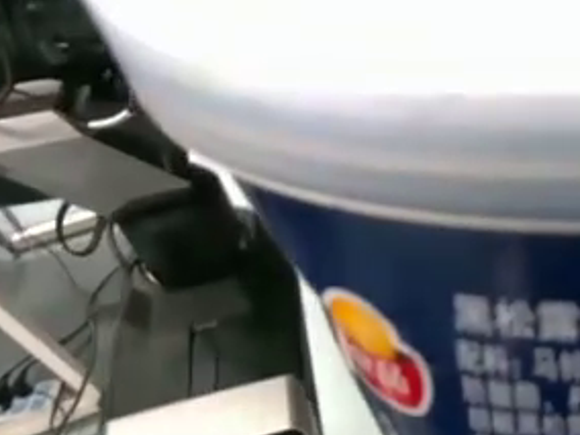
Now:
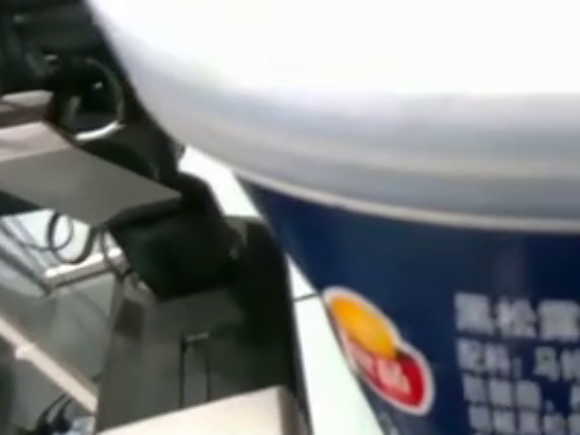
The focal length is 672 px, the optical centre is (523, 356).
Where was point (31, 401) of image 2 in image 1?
out of view
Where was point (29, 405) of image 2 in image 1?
out of view
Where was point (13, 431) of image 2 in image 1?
out of view
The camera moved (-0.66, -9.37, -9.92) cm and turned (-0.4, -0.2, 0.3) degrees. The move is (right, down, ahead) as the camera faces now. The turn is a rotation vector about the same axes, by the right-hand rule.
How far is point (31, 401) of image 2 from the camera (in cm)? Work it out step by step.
In image 1: out of view, so can't triangulate
Depth by eye: about 162.9 cm
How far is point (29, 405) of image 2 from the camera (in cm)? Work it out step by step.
In image 1: out of view, so can't triangulate
Depth by eye: about 162.6 cm
